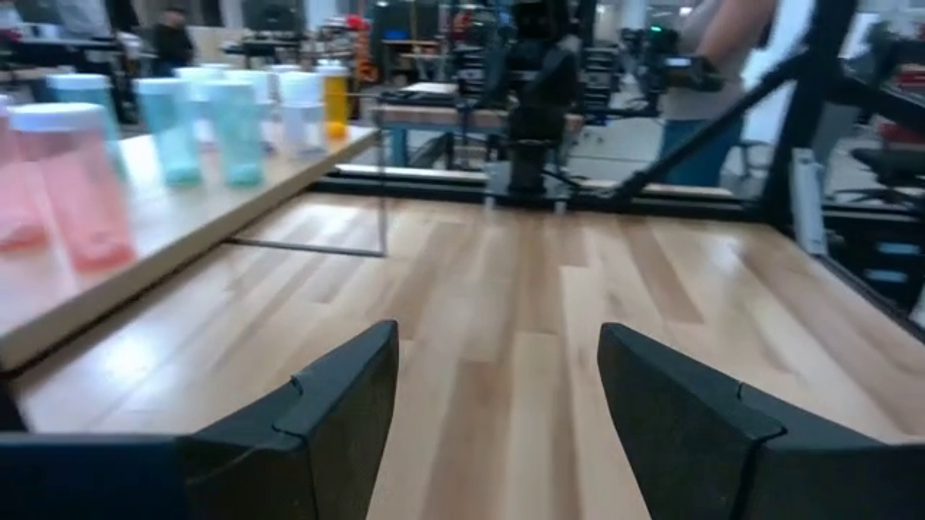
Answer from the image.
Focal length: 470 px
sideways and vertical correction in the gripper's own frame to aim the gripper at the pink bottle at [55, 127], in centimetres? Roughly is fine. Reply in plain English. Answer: The sideways and vertical offset from the gripper's axis to the pink bottle at [55, 127] is 16 cm to the left and 4 cm up.
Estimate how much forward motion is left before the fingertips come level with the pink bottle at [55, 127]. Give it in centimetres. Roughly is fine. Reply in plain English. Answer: Moving straight along its axis, the tool tip reaches the level of the pink bottle at [55, 127] after 8 cm.
